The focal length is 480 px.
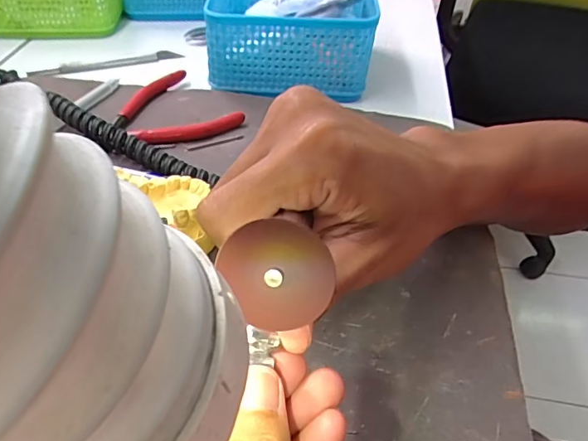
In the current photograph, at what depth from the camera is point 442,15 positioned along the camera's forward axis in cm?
224.1

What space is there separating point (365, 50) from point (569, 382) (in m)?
1.007

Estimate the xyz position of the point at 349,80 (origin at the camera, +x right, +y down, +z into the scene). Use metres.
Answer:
(0.041, -0.107, 0.393)

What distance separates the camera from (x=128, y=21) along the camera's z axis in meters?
0.508

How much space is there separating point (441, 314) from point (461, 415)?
0.177 ft

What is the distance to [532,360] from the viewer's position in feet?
3.606

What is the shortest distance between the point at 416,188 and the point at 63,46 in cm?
41.7

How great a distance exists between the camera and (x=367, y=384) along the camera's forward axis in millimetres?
212

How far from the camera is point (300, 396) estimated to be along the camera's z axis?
142 millimetres

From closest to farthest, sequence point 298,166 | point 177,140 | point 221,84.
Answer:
point 298,166 → point 177,140 → point 221,84

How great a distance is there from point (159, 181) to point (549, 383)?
1096mm

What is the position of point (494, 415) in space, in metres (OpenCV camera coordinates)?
(0.084, 0.083, 0.206)

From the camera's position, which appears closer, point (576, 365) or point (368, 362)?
point (368, 362)

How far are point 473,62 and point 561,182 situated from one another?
1.042m

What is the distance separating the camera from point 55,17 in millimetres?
459

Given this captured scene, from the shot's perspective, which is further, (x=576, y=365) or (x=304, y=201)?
(x=576, y=365)

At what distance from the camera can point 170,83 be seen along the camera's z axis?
409 mm

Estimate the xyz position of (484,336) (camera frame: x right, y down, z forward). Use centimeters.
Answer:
(9.0, 5.6, 23.7)

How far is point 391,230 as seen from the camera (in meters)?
0.186

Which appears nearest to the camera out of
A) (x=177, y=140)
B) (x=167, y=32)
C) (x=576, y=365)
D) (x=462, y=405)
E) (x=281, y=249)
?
(x=281, y=249)

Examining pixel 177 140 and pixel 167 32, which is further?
pixel 167 32

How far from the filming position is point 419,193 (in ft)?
0.654

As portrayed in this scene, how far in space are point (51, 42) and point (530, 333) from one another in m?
1.076
